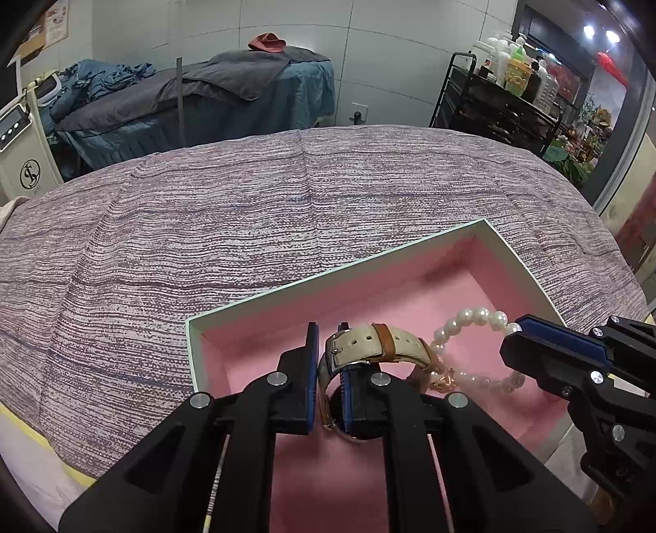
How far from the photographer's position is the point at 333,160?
10.46 inches

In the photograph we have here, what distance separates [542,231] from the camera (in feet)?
0.69

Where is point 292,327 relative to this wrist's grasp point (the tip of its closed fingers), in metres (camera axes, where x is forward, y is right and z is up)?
(0.020, -0.021, -0.004)

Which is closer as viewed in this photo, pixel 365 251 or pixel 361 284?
pixel 361 284

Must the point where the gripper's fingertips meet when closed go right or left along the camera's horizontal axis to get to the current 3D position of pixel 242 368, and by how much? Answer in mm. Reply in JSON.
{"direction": "left", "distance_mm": 51}

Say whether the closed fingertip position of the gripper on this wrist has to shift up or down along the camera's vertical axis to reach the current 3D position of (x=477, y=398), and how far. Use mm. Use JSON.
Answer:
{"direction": "down", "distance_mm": 50}

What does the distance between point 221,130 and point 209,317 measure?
0.70 m

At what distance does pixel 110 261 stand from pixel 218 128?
1.977 feet

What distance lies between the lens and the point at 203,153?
0.935 feet

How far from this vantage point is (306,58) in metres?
0.67

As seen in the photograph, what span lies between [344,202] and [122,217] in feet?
0.77

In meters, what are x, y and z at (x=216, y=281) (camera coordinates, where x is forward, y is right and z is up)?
(0.173, -0.082, -0.012)

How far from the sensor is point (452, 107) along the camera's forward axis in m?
0.64

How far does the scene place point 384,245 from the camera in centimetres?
19.8

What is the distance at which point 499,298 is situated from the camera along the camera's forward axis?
15.5 cm

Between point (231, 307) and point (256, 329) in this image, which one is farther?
point (256, 329)

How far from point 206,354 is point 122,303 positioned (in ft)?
0.34

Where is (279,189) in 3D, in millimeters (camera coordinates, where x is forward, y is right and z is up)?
(234, -46, 73)

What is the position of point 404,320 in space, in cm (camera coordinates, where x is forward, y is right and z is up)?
(16.0, 5.1, -3.7)

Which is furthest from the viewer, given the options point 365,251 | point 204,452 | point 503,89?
point 503,89

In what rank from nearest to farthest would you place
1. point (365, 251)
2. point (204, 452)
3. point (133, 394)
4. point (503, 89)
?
point (204, 452)
point (133, 394)
point (365, 251)
point (503, 89)

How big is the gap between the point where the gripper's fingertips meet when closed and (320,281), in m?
0.03

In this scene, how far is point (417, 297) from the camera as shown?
0.17 metres

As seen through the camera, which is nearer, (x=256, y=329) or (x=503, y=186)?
(x=256, y=329)

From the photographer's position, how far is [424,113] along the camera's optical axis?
102.8 cm

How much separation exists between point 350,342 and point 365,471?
0.287 feet

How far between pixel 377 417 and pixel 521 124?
89.2 centimetres
